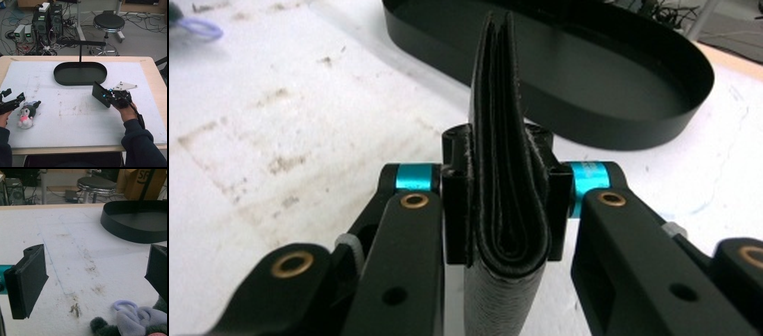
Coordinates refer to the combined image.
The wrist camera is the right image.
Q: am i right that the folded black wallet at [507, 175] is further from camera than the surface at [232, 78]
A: No
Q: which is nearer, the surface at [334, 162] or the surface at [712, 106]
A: The surface at [334, 162]
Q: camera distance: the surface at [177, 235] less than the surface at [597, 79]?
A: Yes
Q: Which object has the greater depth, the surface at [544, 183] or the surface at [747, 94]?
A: The surface at [747, 94]
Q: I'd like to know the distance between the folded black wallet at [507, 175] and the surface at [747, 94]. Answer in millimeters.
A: ~292 millimetres
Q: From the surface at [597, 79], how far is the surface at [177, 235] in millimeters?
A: ~306 millimetres
